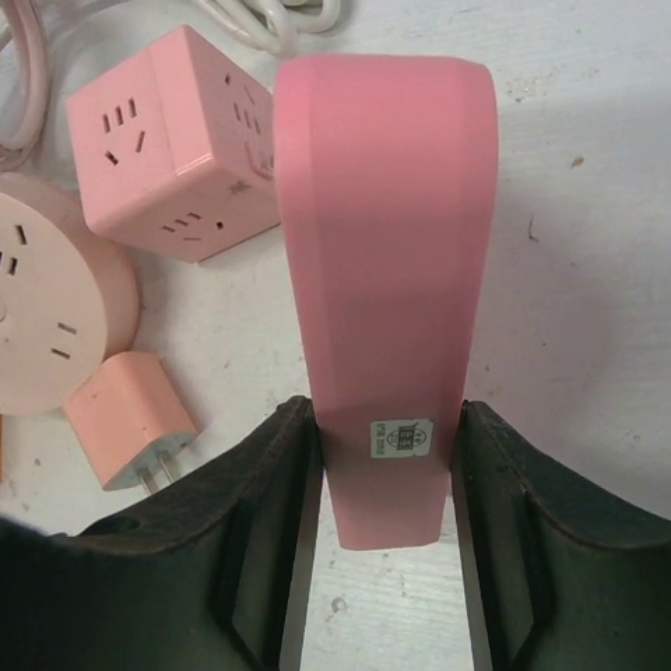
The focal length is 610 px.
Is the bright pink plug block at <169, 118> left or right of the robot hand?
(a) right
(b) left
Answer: (b)
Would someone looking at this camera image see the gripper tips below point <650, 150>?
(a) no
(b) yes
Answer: (b)
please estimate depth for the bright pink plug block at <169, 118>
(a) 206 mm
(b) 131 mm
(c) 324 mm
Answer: (a)
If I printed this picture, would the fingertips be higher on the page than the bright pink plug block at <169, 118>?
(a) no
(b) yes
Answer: (a)
